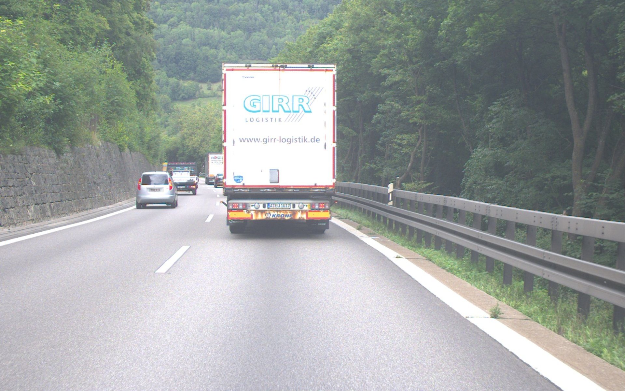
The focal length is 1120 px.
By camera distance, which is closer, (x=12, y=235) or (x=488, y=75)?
(x=12, y=235)

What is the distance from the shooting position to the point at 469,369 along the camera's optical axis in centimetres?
895

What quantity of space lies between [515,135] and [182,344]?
24052 millimetres

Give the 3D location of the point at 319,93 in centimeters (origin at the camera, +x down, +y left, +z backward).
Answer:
(-212, -20, -2425)

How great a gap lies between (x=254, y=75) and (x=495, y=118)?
17529 millimetres

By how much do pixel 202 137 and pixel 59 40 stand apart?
699 inches

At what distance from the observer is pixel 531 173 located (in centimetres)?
3788

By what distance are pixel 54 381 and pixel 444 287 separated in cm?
836

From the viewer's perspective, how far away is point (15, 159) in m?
30.9

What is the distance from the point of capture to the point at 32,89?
31.7 m

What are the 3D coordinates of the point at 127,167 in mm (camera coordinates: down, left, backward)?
(-1242, 9586, -58575)

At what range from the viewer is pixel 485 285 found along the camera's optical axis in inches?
636

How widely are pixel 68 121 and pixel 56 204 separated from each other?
5874mm

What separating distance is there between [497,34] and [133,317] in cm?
2373

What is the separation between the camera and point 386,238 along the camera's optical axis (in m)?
26.0

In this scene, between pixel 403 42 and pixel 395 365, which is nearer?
pixel 395 365

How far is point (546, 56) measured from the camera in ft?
126

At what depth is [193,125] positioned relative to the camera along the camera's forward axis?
24070 mm

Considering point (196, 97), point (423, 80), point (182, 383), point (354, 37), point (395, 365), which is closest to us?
point (182, 383)

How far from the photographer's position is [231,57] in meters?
24.1

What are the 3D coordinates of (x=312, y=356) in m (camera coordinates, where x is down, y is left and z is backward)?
(1.40, -0.02, -9.52)

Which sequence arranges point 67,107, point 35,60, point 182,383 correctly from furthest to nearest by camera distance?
point 67,107, point 35,60, point 182,383

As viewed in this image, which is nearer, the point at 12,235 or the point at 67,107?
the point at 12,235
